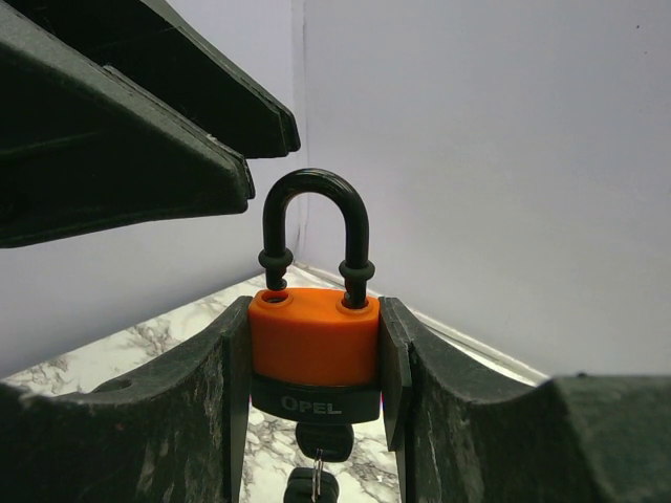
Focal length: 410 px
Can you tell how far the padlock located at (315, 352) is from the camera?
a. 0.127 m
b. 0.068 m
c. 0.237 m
a
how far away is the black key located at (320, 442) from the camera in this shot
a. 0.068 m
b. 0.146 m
b
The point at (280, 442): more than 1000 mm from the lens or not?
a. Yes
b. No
b
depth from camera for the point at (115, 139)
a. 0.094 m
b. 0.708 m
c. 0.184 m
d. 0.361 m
a
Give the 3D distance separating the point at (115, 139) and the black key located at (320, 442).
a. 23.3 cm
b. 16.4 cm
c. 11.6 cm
c
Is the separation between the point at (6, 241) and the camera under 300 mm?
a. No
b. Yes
b
